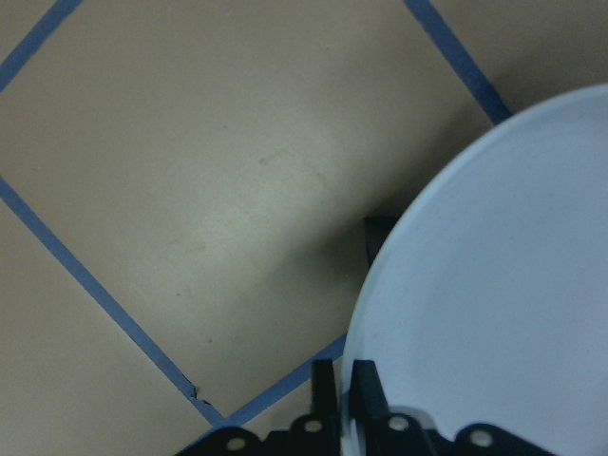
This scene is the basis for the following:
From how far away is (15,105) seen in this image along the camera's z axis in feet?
0.78

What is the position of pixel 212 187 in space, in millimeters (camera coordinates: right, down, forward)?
(-51, -23, 238)

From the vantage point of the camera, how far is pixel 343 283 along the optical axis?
0.24 meters

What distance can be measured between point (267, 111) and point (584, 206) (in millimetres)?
150

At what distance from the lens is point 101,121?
0.770 ft

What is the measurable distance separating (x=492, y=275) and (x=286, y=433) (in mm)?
114

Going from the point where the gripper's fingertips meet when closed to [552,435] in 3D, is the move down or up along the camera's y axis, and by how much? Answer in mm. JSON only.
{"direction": "down", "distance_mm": 34}

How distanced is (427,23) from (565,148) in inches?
3.54

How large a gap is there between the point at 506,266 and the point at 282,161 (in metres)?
0.12

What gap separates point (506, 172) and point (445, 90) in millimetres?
68

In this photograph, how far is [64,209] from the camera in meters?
0.25

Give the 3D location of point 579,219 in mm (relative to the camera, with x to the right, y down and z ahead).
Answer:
(110, -4, 178)

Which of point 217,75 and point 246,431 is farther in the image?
point 217,75

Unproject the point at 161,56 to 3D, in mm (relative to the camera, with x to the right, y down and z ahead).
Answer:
(-74, -88, 224)

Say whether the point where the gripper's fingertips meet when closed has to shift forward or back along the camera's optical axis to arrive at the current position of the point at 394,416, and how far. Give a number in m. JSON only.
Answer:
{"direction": "back", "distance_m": 0.045}

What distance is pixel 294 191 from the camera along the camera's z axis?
0.767ft

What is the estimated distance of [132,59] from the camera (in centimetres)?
22.6

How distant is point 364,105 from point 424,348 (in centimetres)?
11.9

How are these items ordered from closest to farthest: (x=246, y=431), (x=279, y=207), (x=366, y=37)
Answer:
(x=246, y=431), (x=366, y=37), (x=279, y=207)

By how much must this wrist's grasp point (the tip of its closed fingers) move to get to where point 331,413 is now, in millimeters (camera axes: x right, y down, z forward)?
(-6, -6, -38)

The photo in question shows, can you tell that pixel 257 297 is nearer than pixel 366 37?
No

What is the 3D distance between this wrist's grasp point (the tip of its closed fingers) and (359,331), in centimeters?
2.2

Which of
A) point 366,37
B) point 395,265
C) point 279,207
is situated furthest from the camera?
point 279,207

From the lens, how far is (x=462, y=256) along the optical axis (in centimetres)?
17.8

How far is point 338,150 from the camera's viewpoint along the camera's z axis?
22.7 cm

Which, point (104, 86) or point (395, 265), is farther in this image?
point (104, 86)

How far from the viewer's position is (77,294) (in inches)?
10.22
